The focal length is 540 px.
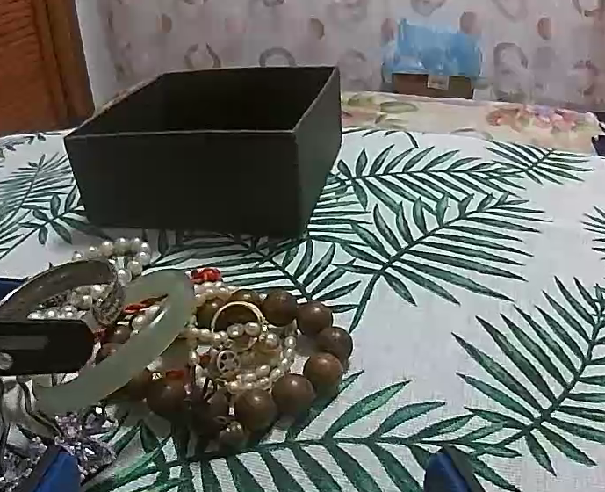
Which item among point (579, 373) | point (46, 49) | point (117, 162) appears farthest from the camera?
point (46, 49)

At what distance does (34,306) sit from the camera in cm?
21.2

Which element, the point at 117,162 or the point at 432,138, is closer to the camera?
the point at 117,162

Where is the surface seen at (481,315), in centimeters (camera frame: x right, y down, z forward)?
(7.4, 2.7, 21.4)

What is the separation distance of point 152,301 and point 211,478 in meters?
0.08

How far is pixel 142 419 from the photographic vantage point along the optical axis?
175 millimetres

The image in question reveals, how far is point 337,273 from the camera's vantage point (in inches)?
9.58

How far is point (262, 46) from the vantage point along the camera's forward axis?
2.14 m

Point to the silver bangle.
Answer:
[70,279]

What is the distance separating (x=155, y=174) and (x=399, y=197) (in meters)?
0.13

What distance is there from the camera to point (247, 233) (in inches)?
10.79

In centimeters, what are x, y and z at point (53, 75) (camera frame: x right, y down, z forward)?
(-66.8, -48.7, 132.9)

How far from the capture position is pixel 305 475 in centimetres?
15.4

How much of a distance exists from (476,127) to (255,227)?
1.08m

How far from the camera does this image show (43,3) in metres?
1.24

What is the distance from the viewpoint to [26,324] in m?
0.15

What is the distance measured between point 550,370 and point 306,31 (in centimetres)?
210.4
